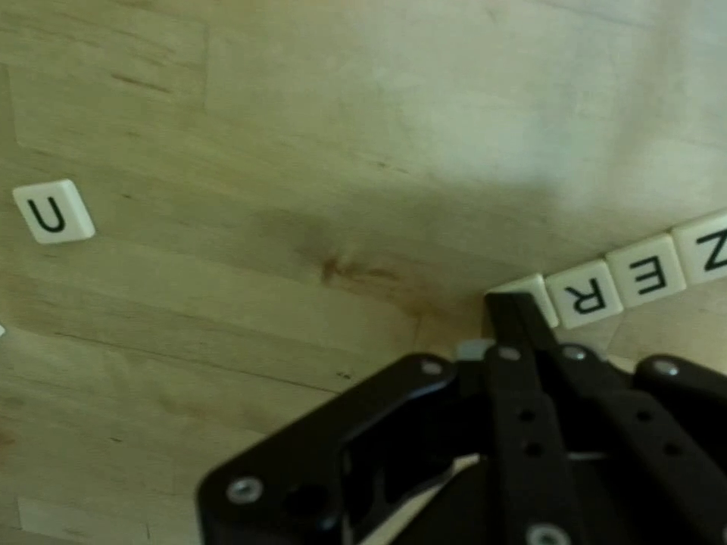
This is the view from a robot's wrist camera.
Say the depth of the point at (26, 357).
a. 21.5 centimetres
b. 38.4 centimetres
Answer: a
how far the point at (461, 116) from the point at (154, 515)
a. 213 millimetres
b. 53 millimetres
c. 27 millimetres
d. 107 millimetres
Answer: a
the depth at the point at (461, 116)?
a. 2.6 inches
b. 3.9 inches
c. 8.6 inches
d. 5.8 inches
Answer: d
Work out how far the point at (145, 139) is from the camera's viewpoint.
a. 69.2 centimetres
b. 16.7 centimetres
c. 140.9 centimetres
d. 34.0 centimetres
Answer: b
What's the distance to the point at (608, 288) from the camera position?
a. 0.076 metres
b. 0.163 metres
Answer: b
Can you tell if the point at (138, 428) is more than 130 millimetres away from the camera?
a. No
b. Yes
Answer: b
